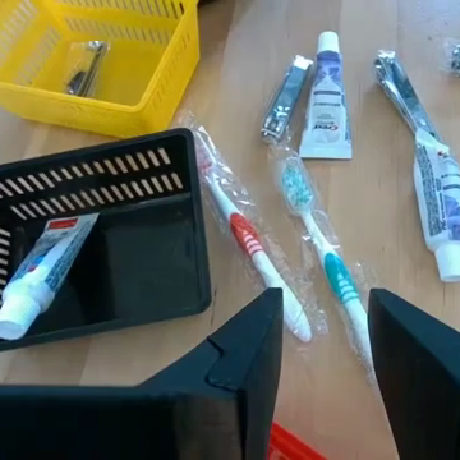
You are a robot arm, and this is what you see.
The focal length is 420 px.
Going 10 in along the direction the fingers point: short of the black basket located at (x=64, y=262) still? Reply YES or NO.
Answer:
NO.
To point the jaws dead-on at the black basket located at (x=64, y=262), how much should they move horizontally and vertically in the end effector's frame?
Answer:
Left: 5.5 in, then down: 1.7 in.
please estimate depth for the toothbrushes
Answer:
Approx. 9.8 in.
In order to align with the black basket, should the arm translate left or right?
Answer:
Left.
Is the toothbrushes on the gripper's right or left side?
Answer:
Right.
